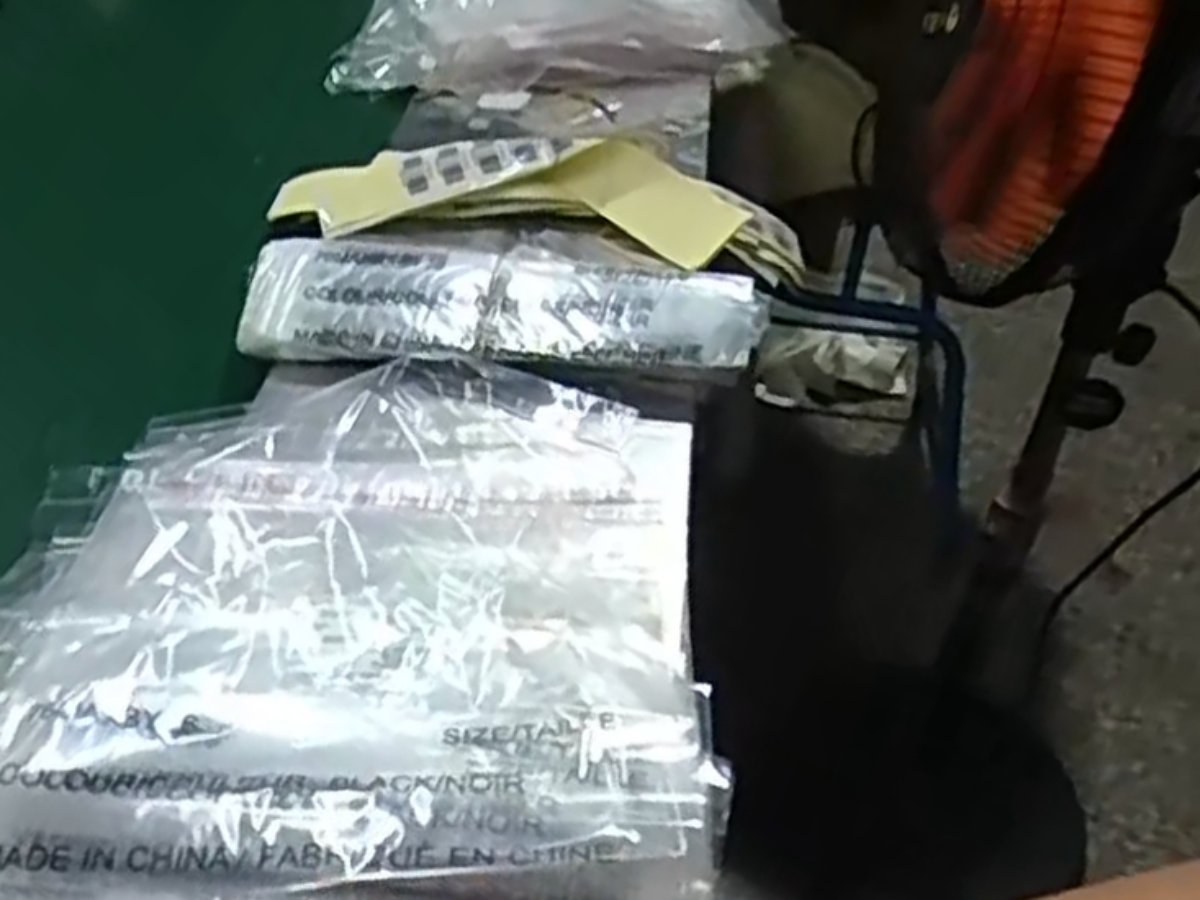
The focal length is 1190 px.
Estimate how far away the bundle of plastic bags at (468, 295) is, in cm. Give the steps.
Opposite edges: (246, 298), (766, 314)
Real size ≈ 29.4 cm
Apparent size = √((766 - 246)² + (314 - 298)²) = 520 px
Distance = focal length × real size / apparent size = 1190 × 29.4 / 520 = 67.3 cm
